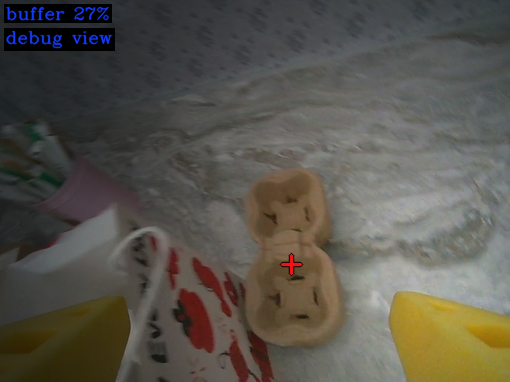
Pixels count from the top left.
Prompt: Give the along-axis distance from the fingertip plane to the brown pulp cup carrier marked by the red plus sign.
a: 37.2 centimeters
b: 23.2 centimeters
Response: b

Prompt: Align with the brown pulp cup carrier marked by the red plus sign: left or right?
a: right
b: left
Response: a

